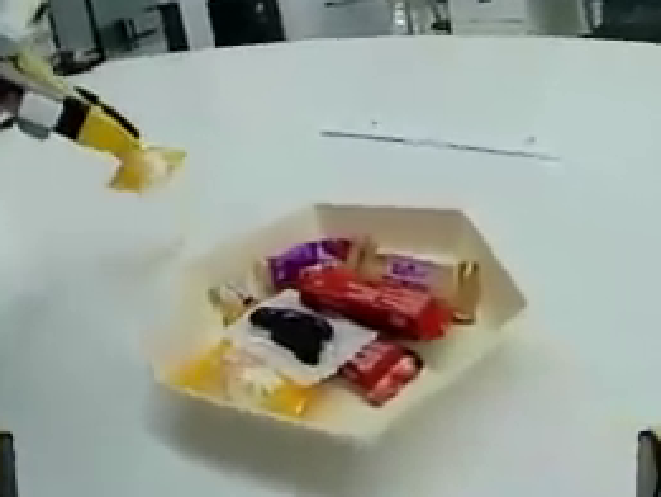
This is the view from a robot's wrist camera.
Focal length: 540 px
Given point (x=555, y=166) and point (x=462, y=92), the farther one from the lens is point (x=462, y=92).
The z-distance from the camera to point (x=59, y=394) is 31 centimeters.
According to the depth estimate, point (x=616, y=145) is 48 centimeters from the camera.
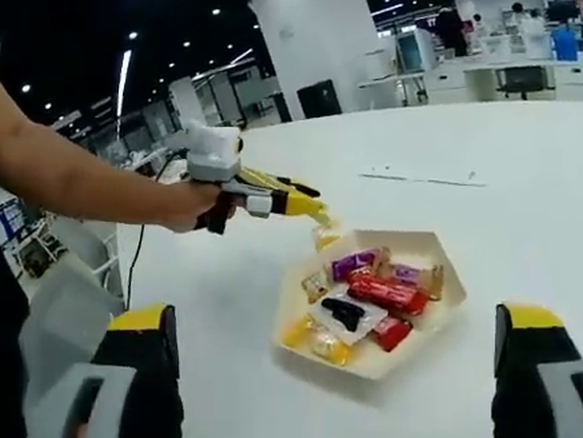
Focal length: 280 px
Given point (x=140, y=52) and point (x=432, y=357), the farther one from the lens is point (x=140, y=52).
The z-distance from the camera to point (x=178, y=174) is 146 centimeters.
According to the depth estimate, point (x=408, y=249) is 33 centimeters from the camera.
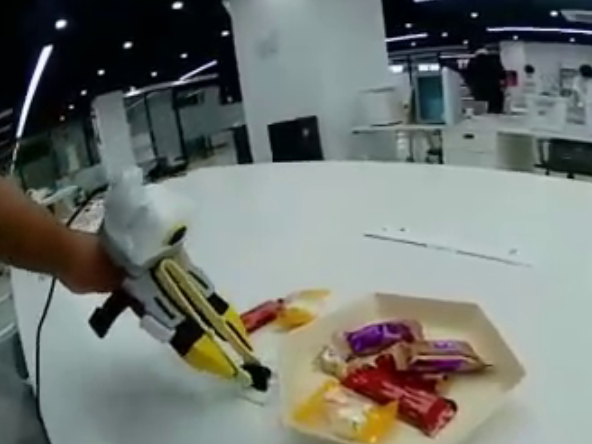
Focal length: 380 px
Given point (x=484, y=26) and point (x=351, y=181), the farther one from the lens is point (x=484, y=26).
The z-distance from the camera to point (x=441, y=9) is 516 centimeters.
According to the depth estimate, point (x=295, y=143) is 311 centimeters from the camera.
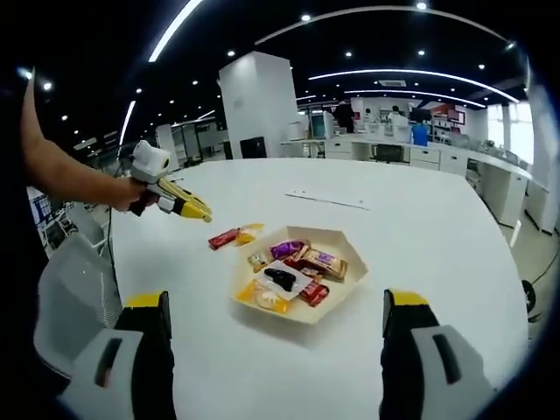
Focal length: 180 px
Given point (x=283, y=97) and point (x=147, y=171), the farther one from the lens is point (x=283, y=97).
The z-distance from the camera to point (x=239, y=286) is 25 centimeters.
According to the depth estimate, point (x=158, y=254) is 40 centimeters from the camera.
